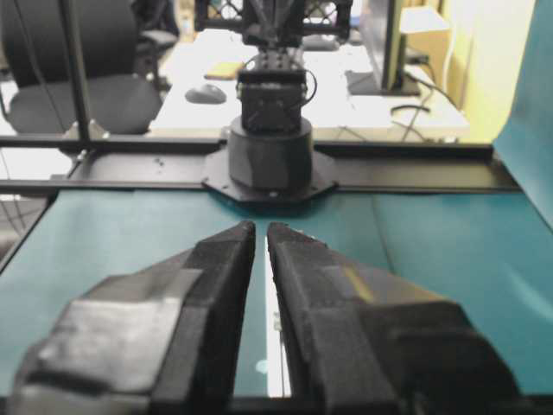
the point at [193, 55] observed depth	159.3cm
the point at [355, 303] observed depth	8.7cm
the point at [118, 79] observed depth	207.8cm
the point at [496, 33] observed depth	188.6cm
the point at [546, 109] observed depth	77.7cm
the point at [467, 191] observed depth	84.8cm
